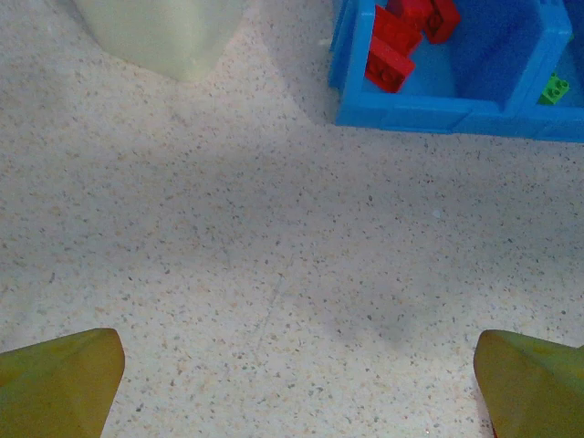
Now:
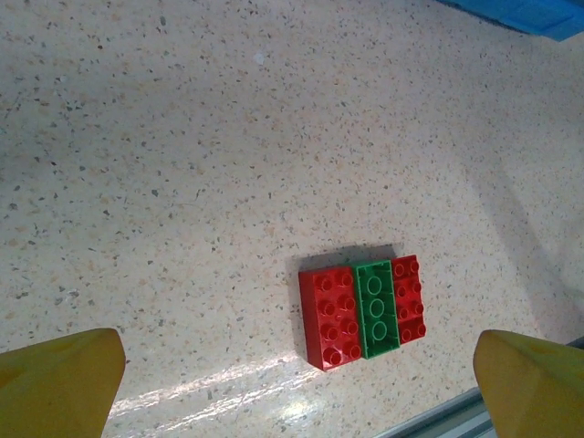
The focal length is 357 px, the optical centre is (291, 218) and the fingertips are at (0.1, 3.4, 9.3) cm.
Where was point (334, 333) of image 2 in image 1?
out of view
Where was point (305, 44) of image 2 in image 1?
[471, 197]
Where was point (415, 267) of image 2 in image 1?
out of view
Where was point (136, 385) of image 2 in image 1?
out of view
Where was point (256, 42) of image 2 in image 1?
[434, 202]
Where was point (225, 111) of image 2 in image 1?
[415, 255]
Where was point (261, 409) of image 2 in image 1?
out of view
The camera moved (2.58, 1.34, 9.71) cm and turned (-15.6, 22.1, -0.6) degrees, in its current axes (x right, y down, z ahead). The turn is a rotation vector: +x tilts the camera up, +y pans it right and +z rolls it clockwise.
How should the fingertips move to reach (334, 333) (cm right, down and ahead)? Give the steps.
Same point in image 1: out of view, so can't triangulate
Depth by eye ≈ 23.1 cm
Right of the camera = (x - centre x) × depth / focal length = (334 - 291) × 23.1 / 357 = 2.8 cm
Down from the camera = (y - centre y) × depth / focal length = (333 - 218) × 23.1 / 357 = 7.4 cm
From the fingertips = (right, down, depth) - fingertips = (2.8, 7.4, 23.1) - (0.1, 3.4, 9.3) = (2.7, 4.0, 13.8) cm
Between the fingers? no
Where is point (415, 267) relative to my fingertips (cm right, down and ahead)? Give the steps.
Same point in image 1: out of view, so can't triangulate
Depth by eye ≈ 27.0 cm
Right of the camera = (x - centre x) × depth / focal length = (415 - 291) × 27.0 / 357 = 9.4 cm
Down from the camera = (y - centre y) × depth / focal length = (267 - 218) × 27.0 / 357 = 3.7 cm
From the fingertips = (right, down, depth) - fingertips = (9.4, 3.7, 27.0) - (0.1, 3.4, 9.3) = (9.3, 0.3, 17.7) cm
Between the fingers? no
